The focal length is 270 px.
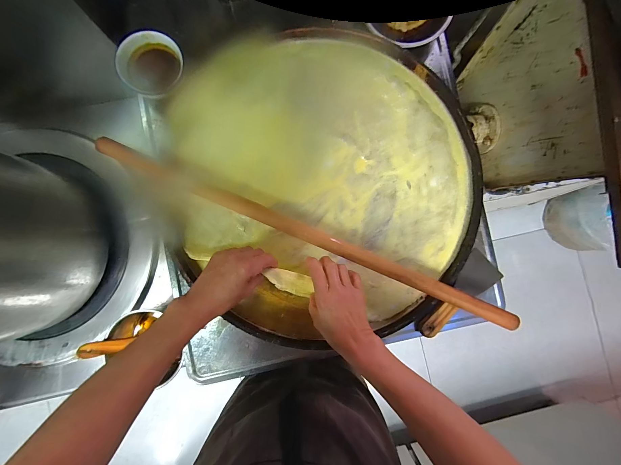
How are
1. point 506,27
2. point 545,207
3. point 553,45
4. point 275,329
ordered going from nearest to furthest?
point 275,329
point 553,45
point 506,27
point 545,207

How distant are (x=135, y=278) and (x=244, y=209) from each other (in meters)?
0.412

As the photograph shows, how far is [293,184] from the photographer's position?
464 mm

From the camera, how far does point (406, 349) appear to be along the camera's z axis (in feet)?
4.092

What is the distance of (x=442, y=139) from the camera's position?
0.476 m

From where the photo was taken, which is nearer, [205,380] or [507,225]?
[205,380]

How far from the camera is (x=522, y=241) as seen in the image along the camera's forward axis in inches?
57.88

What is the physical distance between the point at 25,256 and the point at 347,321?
527 mm

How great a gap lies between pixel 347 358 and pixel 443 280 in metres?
0.223

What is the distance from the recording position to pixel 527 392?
1.300 metres

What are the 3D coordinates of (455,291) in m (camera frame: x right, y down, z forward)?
(0.223, 0.091, 0.410)

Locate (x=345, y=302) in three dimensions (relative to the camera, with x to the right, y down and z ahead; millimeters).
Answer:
(46, 93, 353)

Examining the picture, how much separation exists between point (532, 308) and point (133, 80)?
2038mm

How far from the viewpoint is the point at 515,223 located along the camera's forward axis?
1.468 m

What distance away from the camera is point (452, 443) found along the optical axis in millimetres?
259

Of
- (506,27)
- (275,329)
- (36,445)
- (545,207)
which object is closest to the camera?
(36,445)

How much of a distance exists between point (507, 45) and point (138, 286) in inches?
39.03

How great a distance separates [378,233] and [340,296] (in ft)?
0.516

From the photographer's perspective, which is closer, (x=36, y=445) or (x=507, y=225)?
(x=36, y=445)

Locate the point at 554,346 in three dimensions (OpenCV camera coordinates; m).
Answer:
(1.329, 0.619, 1.450)

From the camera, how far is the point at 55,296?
20.17 inches

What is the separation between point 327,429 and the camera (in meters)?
0.410
